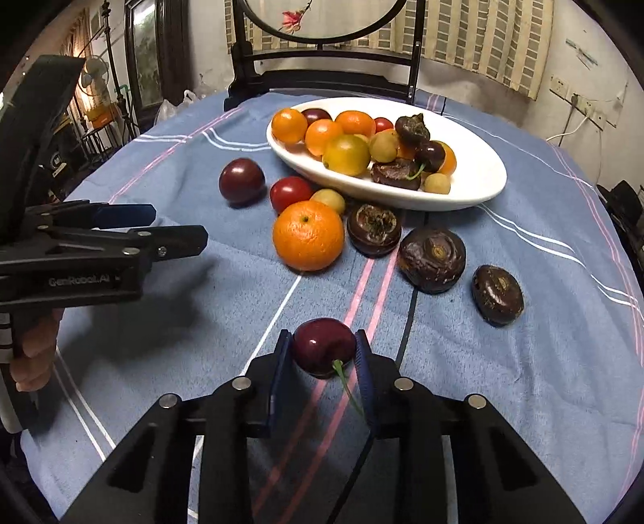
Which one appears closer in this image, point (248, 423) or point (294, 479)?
point (248, 423)

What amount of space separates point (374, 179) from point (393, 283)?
0.09m

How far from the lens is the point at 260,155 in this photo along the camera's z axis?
245mm

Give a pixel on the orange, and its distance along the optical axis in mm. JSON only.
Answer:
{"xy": [308, 236], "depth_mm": 135}

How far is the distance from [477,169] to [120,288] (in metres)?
0.31

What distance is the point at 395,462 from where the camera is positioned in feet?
0.30

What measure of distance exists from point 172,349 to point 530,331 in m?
0.23

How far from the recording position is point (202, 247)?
0.14 metres

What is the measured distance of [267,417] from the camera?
2.57 inches

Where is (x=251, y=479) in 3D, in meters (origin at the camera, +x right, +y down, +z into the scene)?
(-0.034, 0.098, 0.085)

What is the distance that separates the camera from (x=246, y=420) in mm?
64

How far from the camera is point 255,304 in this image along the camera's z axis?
143mm

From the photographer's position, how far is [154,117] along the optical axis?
1.12m

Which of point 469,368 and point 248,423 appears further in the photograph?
point 469,368

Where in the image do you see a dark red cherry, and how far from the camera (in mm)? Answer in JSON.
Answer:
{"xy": [322, 350], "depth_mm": 106}

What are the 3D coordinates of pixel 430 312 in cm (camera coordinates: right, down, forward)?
(6.5, 2.3, 13.9)

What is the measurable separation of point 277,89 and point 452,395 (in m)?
0.58

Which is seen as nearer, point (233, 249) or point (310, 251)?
point (310, 251)

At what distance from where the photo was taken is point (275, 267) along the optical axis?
159 mm
